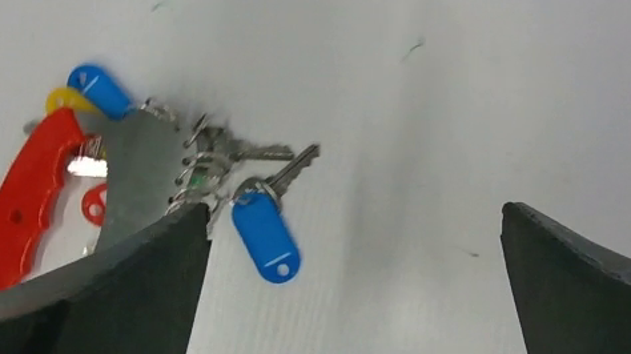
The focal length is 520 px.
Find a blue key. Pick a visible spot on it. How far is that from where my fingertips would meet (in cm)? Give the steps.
Where the fingertips would meet: at (355, 212), depth ≈ 14.9 cm
Blue key: at (88, 79), depth ≈ 26.5 cm
Ahead = object depth - fingertip depth = 26.5 - 14.9 = 11.6 cm
Right of the fingertips ≈ -13.8 cm
Down from the fingertips ≈ -5.5 cm
Distance = √(ahead² + right² + down²) = √(11.6² + (-13.8)² + (-5.5)²) = 18.8 cm
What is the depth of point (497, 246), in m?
0.266
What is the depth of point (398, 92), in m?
0.272
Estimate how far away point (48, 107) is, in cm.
26.4
